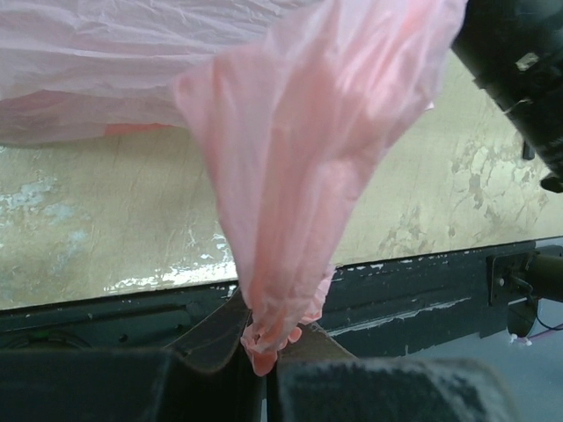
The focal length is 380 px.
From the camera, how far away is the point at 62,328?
0.254 meters

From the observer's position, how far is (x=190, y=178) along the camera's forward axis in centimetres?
29.8

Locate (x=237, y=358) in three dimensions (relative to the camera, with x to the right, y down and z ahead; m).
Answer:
(-0.008, 0.027, 0.068)

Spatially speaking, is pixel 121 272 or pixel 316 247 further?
pixel 121 272

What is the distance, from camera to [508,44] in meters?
0.153

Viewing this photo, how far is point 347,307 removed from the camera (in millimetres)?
385

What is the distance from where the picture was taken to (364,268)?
1.296 feet

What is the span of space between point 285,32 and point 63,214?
23.5 centimetres

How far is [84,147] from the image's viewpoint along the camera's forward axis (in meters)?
0.260

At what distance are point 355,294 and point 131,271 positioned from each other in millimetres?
221

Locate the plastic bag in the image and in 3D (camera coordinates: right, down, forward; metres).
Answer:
[305,149], at (0.005, -0.012, 0.077)

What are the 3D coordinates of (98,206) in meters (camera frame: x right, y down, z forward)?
(-0.128, -0.003, 0.267)

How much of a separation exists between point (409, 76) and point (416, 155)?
1.221 ft

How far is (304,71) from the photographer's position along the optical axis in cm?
7.7

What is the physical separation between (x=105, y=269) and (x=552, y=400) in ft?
2.438

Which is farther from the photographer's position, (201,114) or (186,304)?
(186,304)

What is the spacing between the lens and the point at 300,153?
77 millimetres

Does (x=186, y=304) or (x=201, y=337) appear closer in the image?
(x=201, y=337)
